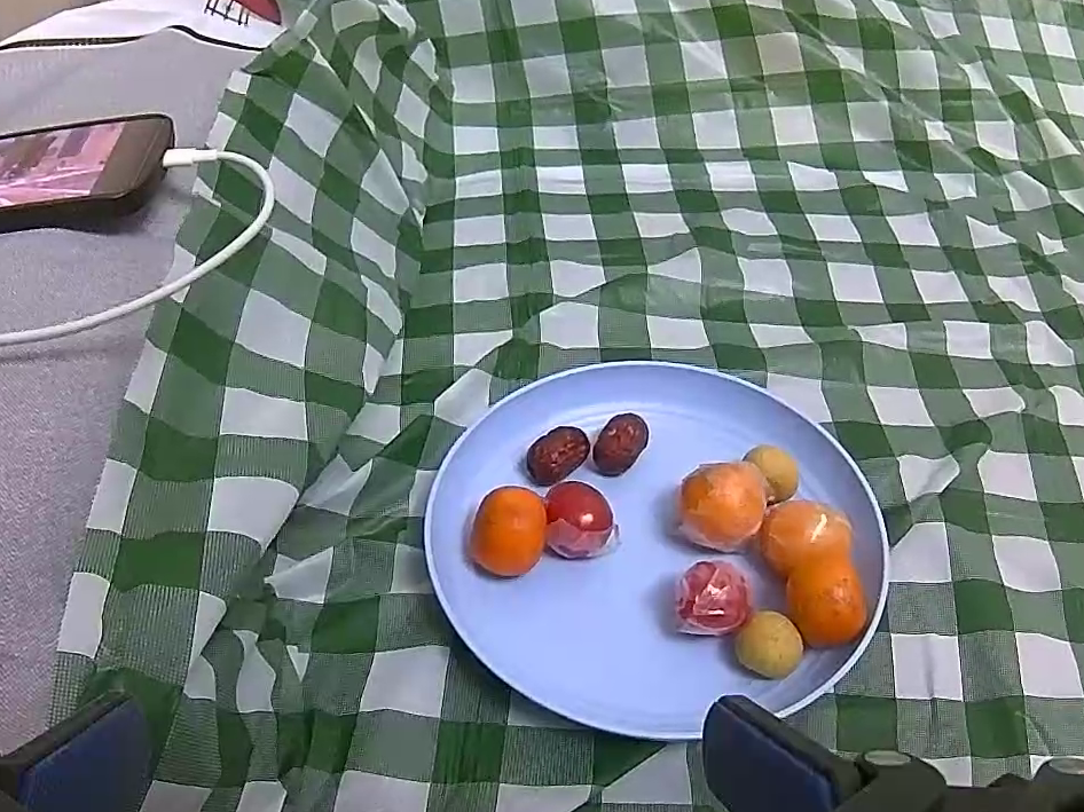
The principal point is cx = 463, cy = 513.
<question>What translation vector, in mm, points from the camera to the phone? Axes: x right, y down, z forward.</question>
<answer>(-143, -133, 313)</answer>
